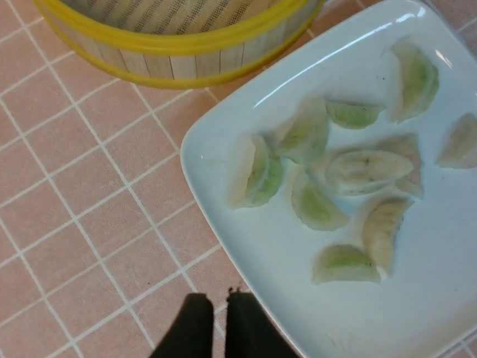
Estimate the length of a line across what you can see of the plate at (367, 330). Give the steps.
Actual size ≈ 23.6 cm
Opposite edges: (285, 58), (476, 326)
Size in pixels = √((476 - 285)² + (326 - 58)²) = 329 px
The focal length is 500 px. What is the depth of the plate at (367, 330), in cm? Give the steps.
Depth = focal length × actual size / size in pixels = 500 × 23.6 / 329 = 35.9 cm
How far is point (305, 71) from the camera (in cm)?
38.4
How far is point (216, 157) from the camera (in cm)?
37.5
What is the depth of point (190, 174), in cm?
36.1
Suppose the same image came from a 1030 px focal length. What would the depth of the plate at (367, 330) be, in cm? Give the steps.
Depth = focal length × actual size / size in pixels = 1030 × 23.6 / 329 = 73.9 cm
